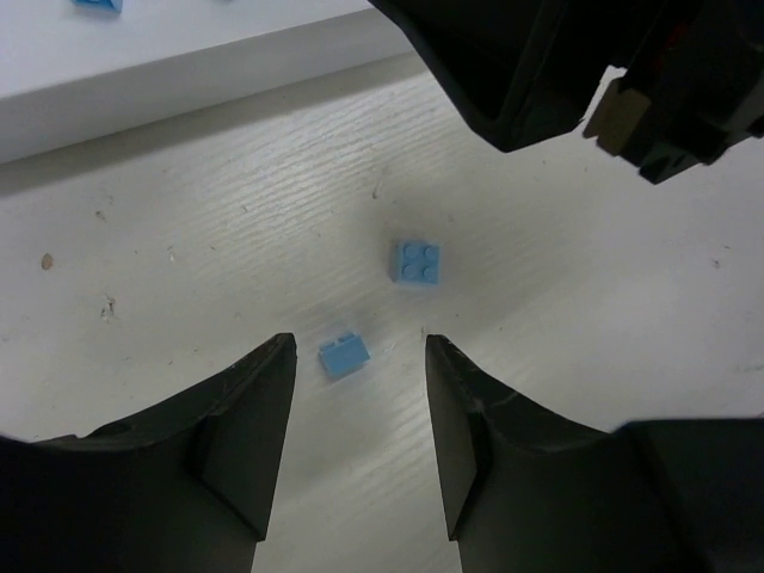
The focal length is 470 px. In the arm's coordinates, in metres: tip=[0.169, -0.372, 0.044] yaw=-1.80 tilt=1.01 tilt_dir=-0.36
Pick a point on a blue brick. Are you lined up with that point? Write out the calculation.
Blue brick: pixel (343, 355)
Spot straight below the gripper: (352, 344)
Error right in the picture ≈ -0.004 m
Error up in the picture ≈ -0.004 m
Picture right, in the arm's axes = (cos(yaw), sin(yaw)) = (cos(-1.80), sin(-1.80)) = (-0.227, -0.974)
Picture up, in the arm's axes = (-sin(yaw), cos(yaw)) = (0.974, -0.227)
Move = error right · picture right + error up · picture up = -0.004 · (-0.227, -0.974) + (-0.004) · (0.974, -0.227) = (-0.003, 0.005) m
Goal = tip + move = (0.169, -0.372) + (-0.003, 0.005) = (0.166, -0.367) m
Distance to move = √((-0.003)² + 0.005²) = 0.006 m
Lined up (within 0.02 m)? 0.006 < 0.02, so yes
